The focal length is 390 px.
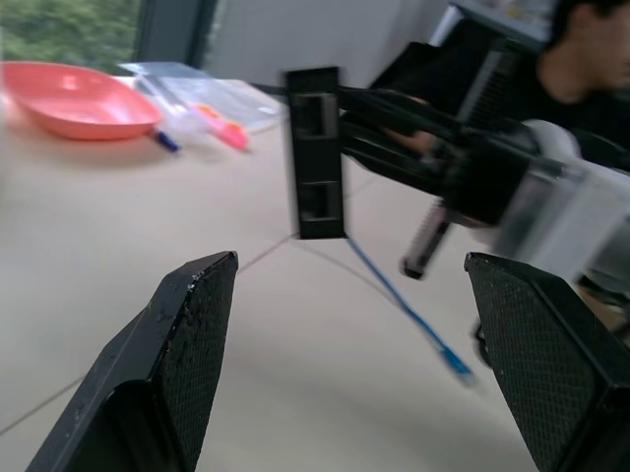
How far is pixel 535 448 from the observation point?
2.75 inches

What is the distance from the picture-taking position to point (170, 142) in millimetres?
454

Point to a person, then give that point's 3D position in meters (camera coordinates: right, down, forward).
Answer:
[591, 49], at (0.583, -0.400, 0.813)

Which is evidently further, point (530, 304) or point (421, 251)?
point (421, 251)

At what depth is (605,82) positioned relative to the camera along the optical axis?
0.829 m

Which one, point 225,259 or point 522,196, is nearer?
point 225,259

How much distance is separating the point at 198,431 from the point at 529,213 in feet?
0.407

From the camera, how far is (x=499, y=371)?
0.084m

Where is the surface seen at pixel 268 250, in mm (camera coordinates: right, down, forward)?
(-40, 11, 341)

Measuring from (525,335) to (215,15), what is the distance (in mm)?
831

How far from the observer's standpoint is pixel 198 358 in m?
0.072

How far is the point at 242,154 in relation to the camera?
508 millimetres

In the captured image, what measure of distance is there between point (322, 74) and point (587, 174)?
9.3 centimetres

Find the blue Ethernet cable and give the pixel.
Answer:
(399, 300)

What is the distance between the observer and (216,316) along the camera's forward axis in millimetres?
81

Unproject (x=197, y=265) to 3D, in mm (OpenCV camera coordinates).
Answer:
(-25, 6, 82)

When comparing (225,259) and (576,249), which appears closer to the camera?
(225,259)

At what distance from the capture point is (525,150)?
0.135m

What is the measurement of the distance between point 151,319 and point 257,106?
2.038 feet
